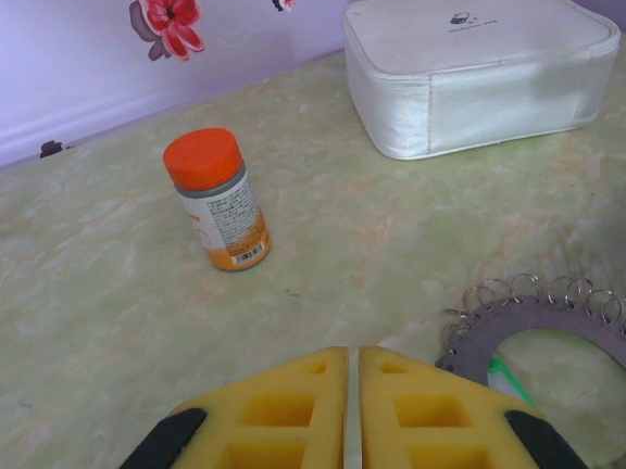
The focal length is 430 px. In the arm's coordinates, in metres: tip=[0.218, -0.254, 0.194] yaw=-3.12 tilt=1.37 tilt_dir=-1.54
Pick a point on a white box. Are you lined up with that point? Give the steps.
White box: at (496, 61)
Going straight down, the gripper lands: below the picture
Offset right in the picture ~ 0.123 m
Offset up in the picture ~ 0.334 m
Picture right, in the arm's axes = (cos(yaw), sin(yaw)) = (cos(-3.12), sin(-3.12)) = (-1.000, -0.022)
Picture up, in the arm's axes = (-sin(yaw), cos(yaw)) = (0.022, -1.000)
Move = offset right * picture right + offset up * picture up = 0.123 * (-1.000, -0.022) + 0.334 * (0.022, -1.000) = (-0.116, -0.337) m
Goal = tip + move = (0.218, -0.254) + (-0.116, -0.337) = (0.102, -0.591) m
Distance to move = sqrt((-0.116)**2 + (-0.337)**2) = 0.356 m
Lined up (within 0.02 m)? 0.356 >= 0.02, so no
